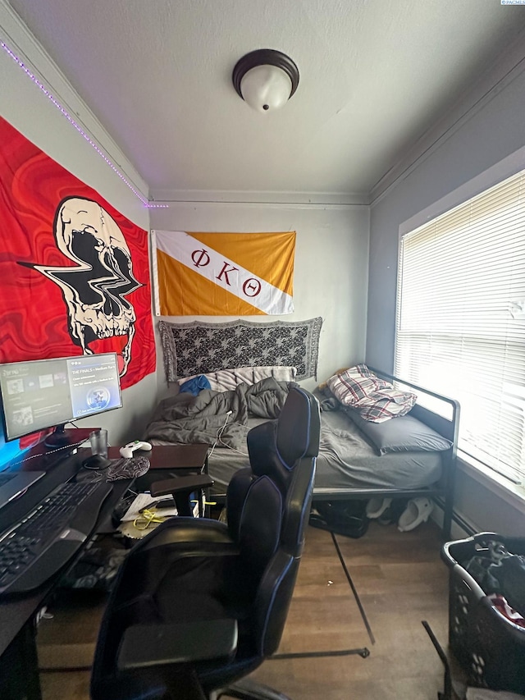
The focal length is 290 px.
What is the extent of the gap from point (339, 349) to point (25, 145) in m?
2.88

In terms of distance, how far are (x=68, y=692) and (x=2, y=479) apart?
33.5 inches

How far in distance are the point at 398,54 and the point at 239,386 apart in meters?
2.40

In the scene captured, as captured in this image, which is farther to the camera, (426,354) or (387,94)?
(426,354)

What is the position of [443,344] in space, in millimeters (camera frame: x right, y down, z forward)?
(1265, -40, 2020)

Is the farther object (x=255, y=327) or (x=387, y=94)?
(x=255, y=327)

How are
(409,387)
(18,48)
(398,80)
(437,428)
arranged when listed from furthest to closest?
(409,387)
(437,428)
(398,80)
(18,48)

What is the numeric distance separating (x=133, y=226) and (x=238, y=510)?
246cm

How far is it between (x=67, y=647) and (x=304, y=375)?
2552mm

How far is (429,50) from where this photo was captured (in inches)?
56.0

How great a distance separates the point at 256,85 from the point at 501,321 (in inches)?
71.2

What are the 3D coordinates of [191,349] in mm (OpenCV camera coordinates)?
(-759, -9, 3088)

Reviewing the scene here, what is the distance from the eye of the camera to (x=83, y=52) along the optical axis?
56.2 inches

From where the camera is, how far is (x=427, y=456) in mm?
1824

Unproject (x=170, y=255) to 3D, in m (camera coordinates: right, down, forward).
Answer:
(-0.96, -0.98, 3.01)

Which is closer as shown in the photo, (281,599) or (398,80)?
(281,599)

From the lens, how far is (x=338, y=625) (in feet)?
4.42

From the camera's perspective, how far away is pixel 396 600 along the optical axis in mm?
1477

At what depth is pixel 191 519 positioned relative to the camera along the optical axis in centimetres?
118

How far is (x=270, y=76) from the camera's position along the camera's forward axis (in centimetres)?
150

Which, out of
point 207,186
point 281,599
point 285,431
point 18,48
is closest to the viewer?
point 281,599

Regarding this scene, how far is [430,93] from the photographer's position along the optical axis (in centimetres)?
169

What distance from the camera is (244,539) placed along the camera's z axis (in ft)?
3.48
